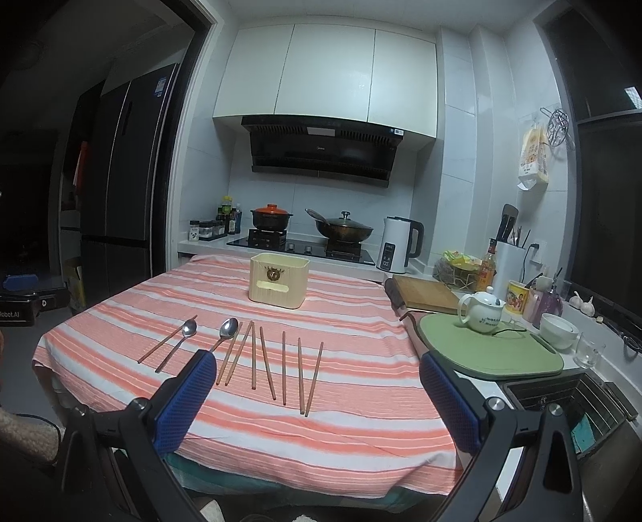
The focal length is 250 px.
Operator: For which would a laser rangefinder at the camera measure a shorter light flight time: the teapot seen at (482, 318) or the white kettle seen at (395, 252)?
Robot: the teapot
Operator: Between saying the small spoon seen at (188, 330) is on the photo's right and saying it is on the photo's left, which is the mistake, the second or the first?
Robot: the first
Operator: Moving from the small spoon seen at (188, 330) to the teapot seen at (482, 318), does the horizontal pixel coordinate increase?
Robot: yes
